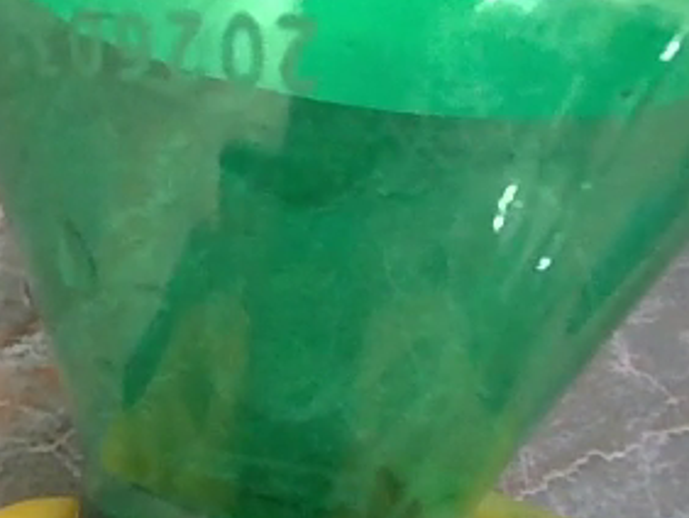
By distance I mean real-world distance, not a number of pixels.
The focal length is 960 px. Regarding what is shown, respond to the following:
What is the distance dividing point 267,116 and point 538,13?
0.016 metres

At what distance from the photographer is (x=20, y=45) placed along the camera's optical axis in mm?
57

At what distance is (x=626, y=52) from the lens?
0.179 ft

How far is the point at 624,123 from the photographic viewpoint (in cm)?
5.6

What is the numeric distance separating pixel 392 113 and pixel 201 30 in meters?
0.012

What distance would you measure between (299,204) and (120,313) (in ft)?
0.047

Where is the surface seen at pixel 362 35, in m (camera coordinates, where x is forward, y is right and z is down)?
(0.052, 0.001, -0.012)

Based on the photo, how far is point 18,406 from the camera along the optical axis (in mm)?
95

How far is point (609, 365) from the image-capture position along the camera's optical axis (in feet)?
0.363

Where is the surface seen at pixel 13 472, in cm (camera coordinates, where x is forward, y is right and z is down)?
(9.5, -3.3, 2.1)

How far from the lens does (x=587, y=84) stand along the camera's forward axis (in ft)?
0.179

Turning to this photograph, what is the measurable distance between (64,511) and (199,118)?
1.80 inches

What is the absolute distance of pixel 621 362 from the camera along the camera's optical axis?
0.111 metres

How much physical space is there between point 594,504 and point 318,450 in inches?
2.28

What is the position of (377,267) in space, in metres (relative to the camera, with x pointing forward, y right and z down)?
(0.056, 0.002, 0.000)

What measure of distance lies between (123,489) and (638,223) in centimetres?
3.7

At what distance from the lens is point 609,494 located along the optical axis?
110 millimetres

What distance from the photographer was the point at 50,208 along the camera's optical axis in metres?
0.060
